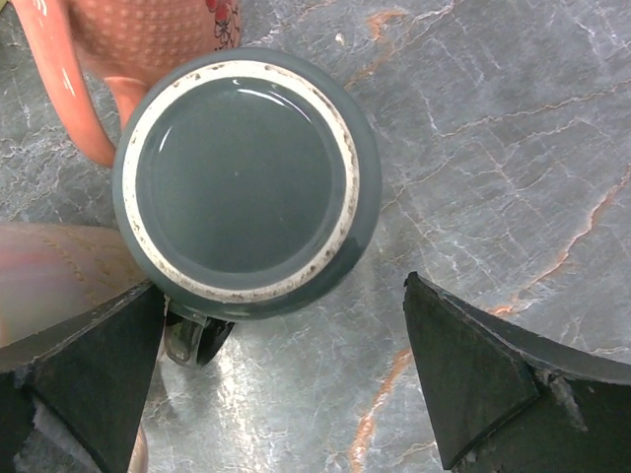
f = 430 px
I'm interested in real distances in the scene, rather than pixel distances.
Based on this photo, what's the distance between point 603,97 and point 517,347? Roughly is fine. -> About 0.17 m
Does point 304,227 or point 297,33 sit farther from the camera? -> Point 297,33
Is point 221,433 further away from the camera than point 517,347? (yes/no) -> Yes
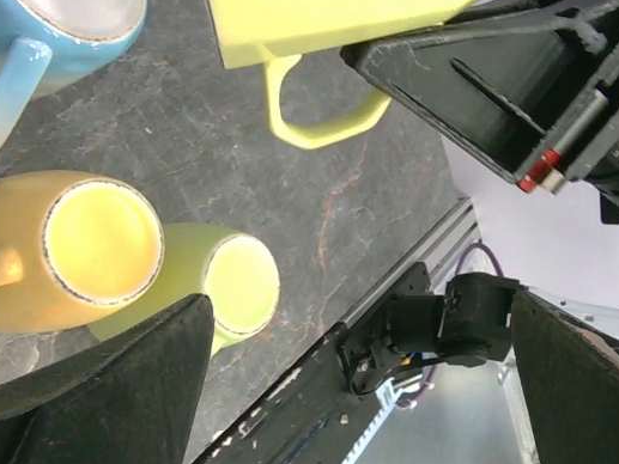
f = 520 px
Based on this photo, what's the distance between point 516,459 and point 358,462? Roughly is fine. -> About 0.48 m
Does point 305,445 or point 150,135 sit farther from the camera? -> Point 305,445
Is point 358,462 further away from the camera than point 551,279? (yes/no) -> No
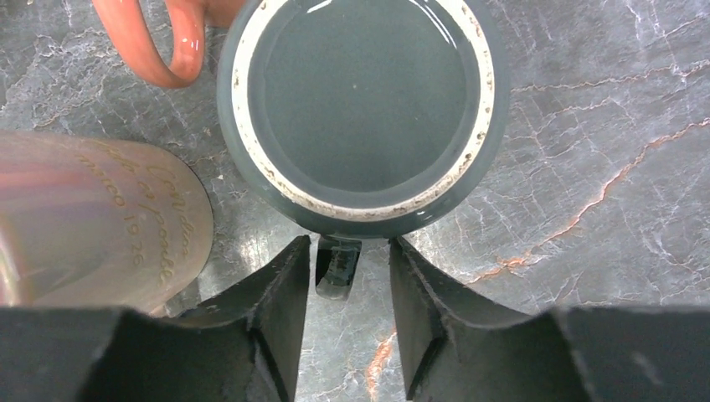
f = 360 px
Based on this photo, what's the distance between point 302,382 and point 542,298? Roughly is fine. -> About 0.14 m
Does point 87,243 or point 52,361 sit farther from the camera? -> Point 87,243
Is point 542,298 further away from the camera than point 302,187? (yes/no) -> Yes
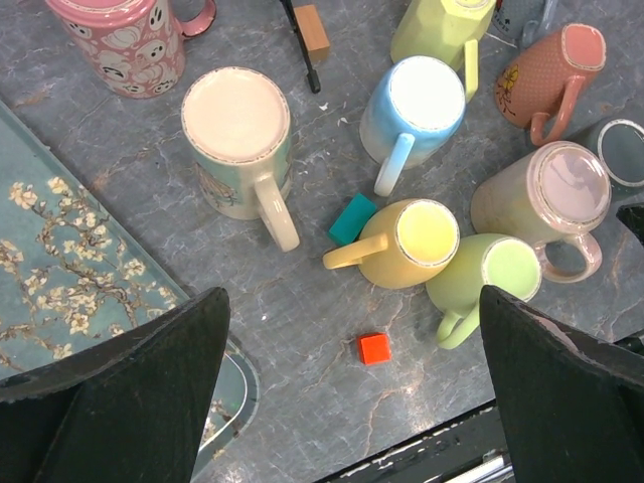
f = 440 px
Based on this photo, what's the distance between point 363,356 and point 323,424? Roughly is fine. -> About 0.08 m
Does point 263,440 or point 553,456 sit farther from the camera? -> Point 263,440
